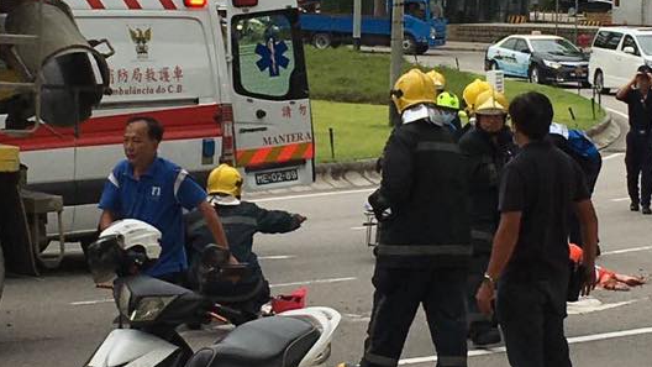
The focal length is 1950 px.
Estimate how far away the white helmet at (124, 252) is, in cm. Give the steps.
Edges: (88, 251), (161, 251)
Actual size ≈ 27.3 cm
Apparent size = 161 - 88 = 73 px
Depth = focal length * actual size / apparent size = 1950 * 27.3 / 73 = 729.2 cm
